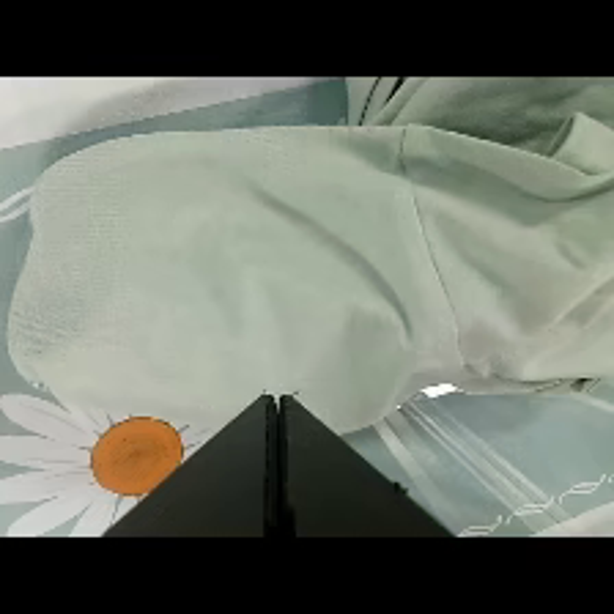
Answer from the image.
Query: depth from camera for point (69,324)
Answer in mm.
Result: 249mm
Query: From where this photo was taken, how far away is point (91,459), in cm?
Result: 27.0cm
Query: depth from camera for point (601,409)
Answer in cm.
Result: 36.3cm
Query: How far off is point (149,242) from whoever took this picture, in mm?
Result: 247mm
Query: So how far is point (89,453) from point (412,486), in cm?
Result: 16.4cm
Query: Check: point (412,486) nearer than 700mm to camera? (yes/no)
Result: yes
